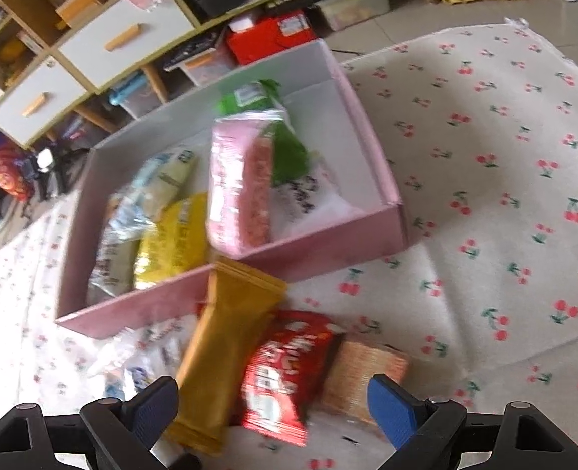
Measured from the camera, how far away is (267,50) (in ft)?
3.158

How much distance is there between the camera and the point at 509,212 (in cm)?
19.7

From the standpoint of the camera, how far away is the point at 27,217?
118.5 centimetres

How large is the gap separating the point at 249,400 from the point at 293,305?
6.7 centimetres

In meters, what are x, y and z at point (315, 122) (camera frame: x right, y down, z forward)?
(0.022, -0.092, 0.296)

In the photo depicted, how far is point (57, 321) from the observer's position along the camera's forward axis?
0.753 feet

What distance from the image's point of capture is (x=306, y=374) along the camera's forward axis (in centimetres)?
16.7

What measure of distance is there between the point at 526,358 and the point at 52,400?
0.353 m

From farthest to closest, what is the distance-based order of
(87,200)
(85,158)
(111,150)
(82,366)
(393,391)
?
(85,158)
(111,150)
(87,200)
(82,366)
(393,391)

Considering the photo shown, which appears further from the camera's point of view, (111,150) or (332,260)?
(111,150)

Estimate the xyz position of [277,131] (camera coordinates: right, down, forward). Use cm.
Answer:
(-0.7, -6.9, 24.4)

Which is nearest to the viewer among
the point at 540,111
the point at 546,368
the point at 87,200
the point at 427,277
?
the point at 546,368

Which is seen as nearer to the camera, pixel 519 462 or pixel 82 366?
pixel 519 462

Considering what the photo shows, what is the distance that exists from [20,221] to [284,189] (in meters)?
1.418

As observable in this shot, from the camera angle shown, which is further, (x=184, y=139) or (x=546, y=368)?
(x=184, y=139)

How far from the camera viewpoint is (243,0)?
2.722ft

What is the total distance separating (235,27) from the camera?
0.922m

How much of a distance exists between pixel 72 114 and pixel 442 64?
1.201 m

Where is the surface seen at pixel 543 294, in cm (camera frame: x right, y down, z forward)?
(13.7, 2.6, 16.5)

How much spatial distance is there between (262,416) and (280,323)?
0.172ft

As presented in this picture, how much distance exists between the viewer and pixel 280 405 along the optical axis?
163 mm

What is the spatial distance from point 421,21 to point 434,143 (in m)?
0.842

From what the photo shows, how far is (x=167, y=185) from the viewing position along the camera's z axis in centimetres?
28.2
